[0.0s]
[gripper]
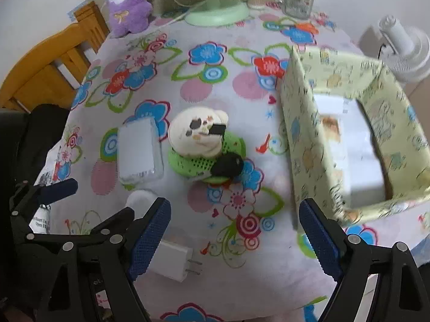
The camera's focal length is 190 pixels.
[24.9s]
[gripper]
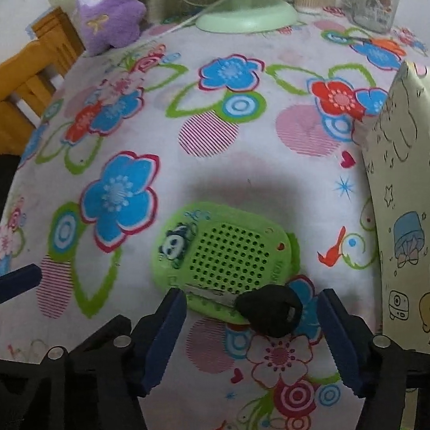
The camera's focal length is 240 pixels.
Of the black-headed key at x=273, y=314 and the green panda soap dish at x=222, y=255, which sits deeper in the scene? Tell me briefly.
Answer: The green panda soap dish.
